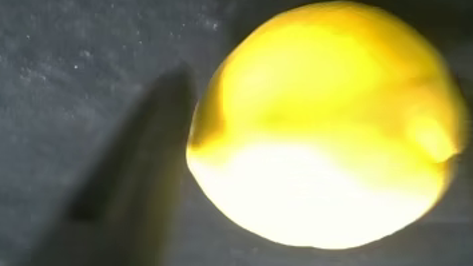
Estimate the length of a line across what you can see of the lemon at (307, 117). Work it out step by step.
Physical span ≈ 6.3 cm
Edge pixels: (214, 75), (448, 181)
Span in pixels = √((448 − 214)² + (181 − 75)²) = 257 px
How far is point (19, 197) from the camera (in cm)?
27.0
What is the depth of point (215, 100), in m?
0.107
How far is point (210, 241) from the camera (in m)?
0.285
